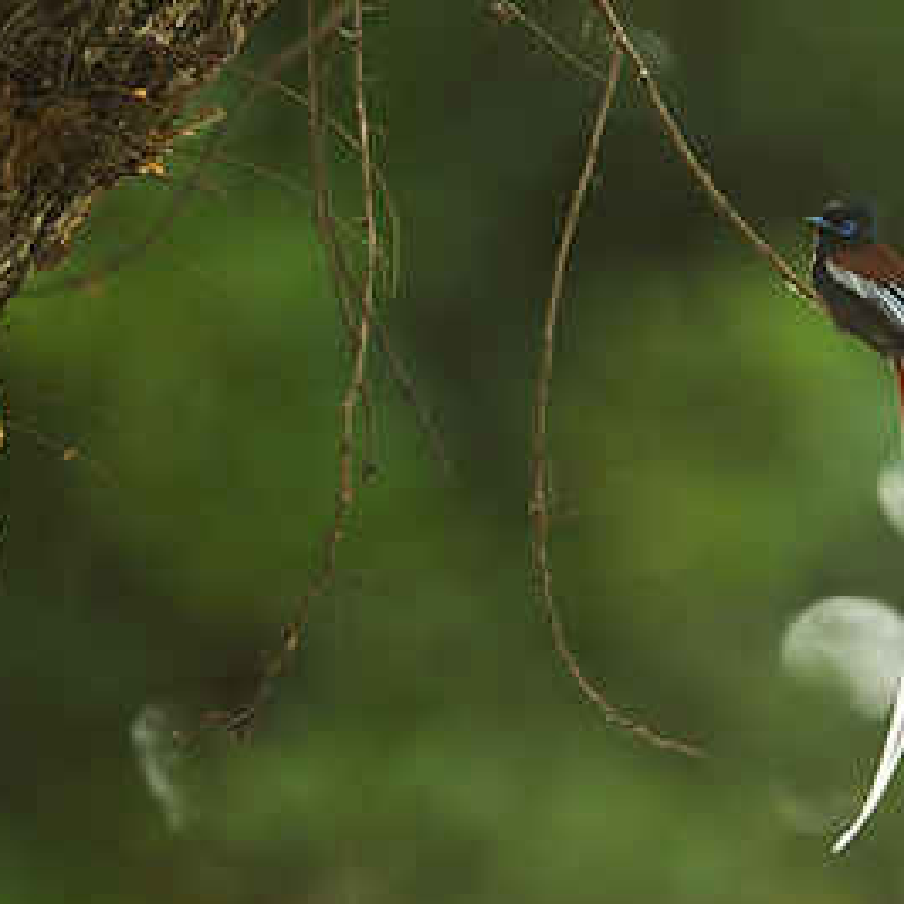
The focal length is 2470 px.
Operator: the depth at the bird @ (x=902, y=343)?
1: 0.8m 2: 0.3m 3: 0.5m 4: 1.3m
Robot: 4
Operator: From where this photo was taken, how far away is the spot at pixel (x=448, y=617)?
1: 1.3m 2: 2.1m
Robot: 1
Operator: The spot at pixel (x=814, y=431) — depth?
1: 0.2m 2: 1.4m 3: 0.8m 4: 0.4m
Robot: 2
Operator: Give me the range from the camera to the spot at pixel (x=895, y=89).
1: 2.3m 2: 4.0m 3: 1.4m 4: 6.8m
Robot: 3
